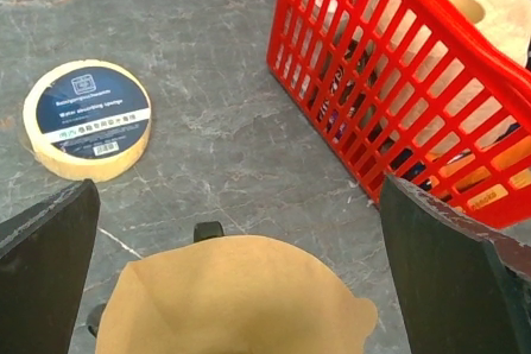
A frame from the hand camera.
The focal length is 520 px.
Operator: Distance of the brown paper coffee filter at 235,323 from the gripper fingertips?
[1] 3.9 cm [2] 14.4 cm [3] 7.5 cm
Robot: [2] 14.4 cm
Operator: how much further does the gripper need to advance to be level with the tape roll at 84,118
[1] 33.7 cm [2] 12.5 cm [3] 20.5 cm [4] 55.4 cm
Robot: [3] 20.5 cm
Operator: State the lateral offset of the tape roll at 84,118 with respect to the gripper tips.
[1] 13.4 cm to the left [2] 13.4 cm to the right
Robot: [1] 13.4 cm to the left
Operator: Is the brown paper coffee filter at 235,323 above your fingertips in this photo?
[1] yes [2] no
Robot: [2] no
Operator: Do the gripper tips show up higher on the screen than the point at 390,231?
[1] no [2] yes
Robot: [2] yes
